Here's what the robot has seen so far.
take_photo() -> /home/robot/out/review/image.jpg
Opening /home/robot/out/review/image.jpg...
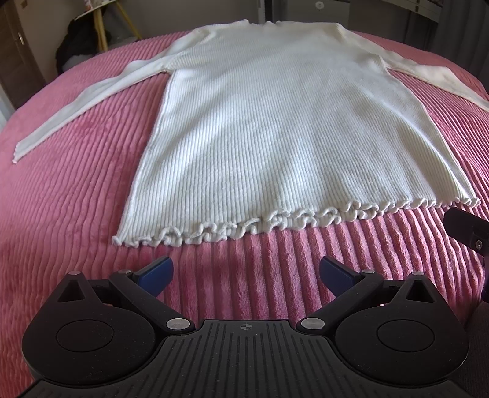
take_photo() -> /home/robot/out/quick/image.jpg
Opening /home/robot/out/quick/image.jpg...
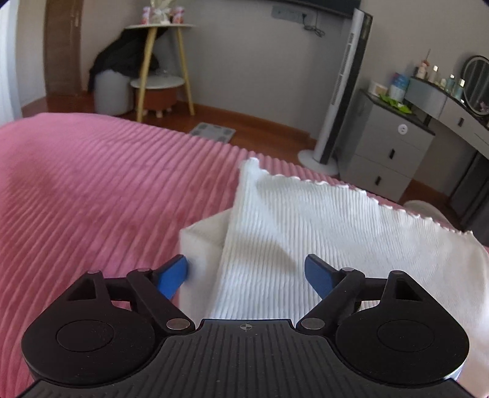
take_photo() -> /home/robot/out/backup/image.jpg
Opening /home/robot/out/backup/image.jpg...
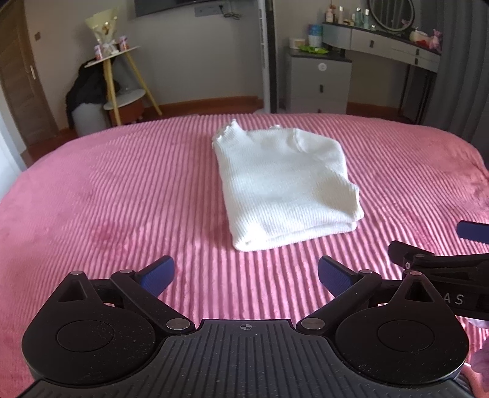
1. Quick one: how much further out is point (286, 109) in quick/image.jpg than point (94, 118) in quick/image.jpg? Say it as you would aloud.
One hundred seventeen centimetres.
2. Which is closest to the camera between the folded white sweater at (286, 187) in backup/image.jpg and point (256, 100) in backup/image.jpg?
The folded white sweater at (286, 187) in backup/image.jpg.
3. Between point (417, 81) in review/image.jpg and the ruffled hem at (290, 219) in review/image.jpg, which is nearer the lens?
The ruffled hem at (290, 219) in review/image.jpg.
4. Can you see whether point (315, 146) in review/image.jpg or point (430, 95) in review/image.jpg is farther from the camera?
Point (430, 95) in review/image.jpg.
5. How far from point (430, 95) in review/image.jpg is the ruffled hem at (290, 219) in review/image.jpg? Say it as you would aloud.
Thirty-nine centimetres.
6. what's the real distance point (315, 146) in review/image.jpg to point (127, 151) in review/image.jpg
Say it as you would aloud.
Twenty centimetres.
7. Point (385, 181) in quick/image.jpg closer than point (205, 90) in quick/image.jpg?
Yep.
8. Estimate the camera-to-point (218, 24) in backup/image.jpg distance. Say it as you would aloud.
One hundred thirty-four centimetres.
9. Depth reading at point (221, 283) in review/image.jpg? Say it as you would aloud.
Fifteen centimetres.
